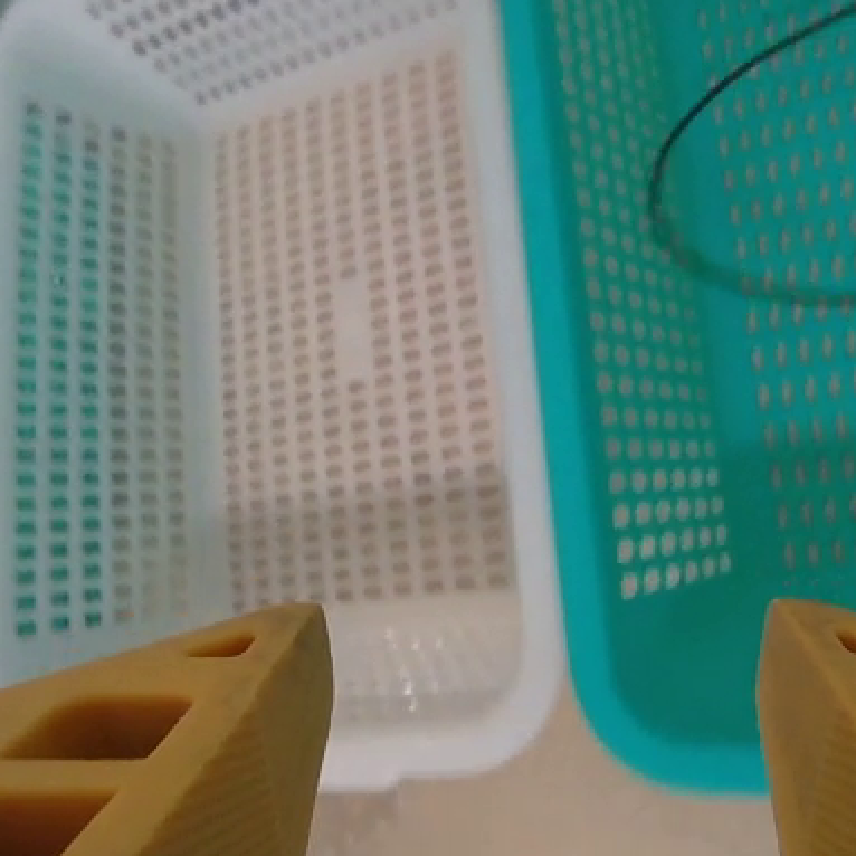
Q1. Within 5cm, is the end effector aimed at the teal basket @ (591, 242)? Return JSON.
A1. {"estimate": true}

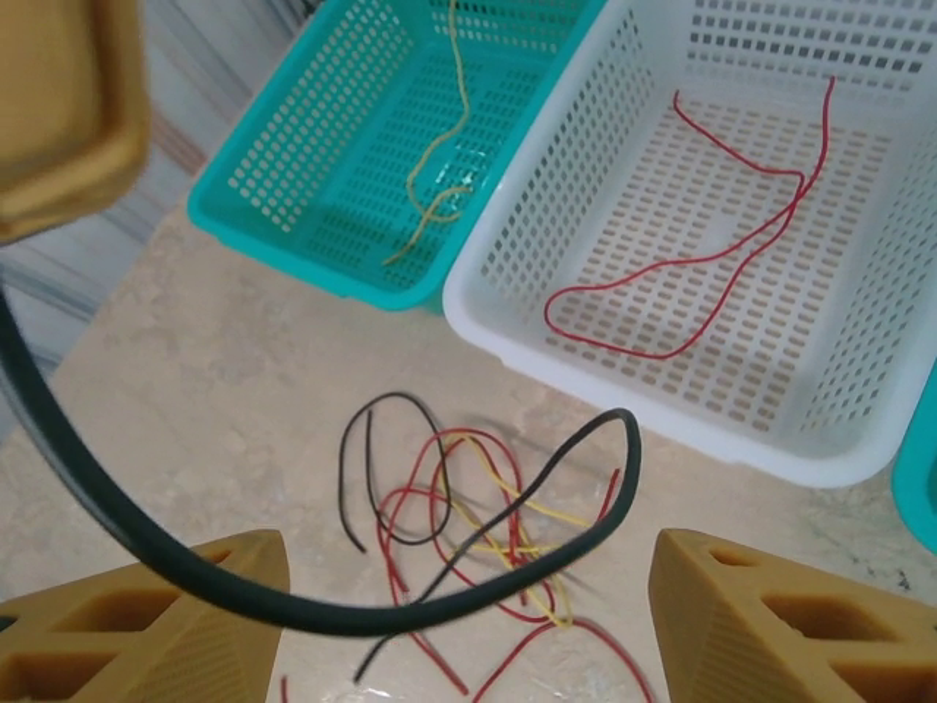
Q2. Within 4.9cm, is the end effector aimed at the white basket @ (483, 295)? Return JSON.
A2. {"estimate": false}

